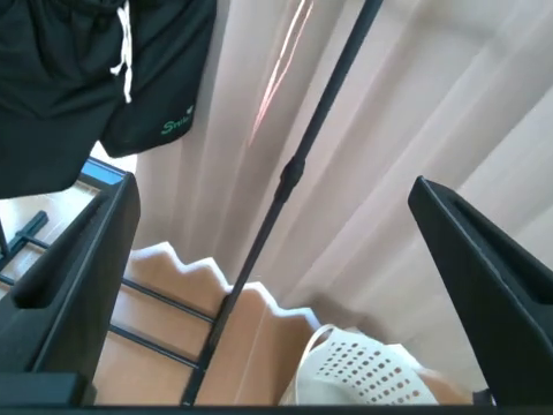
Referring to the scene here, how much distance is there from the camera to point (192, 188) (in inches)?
40.18

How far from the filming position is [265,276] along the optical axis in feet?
4.397

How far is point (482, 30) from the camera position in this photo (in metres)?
0.630

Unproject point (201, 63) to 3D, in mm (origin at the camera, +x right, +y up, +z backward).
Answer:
(-153, 290, -739)

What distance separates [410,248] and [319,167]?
312 mm

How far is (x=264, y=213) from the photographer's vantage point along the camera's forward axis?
103.9 cm

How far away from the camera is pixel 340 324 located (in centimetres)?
131.1

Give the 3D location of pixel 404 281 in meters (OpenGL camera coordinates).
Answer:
(0.367, -0.214, -1.095)

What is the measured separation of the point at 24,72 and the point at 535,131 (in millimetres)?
875

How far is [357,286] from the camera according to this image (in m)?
1.155

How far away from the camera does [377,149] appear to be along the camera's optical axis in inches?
32.90

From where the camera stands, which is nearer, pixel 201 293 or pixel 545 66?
pixel 545 66

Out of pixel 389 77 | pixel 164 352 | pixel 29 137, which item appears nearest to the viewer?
pixel 29 137

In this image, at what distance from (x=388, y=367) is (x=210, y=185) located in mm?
721

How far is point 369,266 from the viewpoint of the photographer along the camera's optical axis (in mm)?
1092

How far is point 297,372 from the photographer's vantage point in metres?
0.907

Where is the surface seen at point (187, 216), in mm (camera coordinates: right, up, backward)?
(-272, -26, -1114)

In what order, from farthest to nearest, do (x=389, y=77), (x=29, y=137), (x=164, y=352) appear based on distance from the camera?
(x=164, y=352), (x=389, y=77), (x=29, y=137)

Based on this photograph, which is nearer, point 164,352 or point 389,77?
point 389,77

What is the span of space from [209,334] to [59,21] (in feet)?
3.269

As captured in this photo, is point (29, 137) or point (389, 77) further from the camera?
point (389, 77)

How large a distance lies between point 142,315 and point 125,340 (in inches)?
3.80

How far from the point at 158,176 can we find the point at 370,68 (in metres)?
0.654
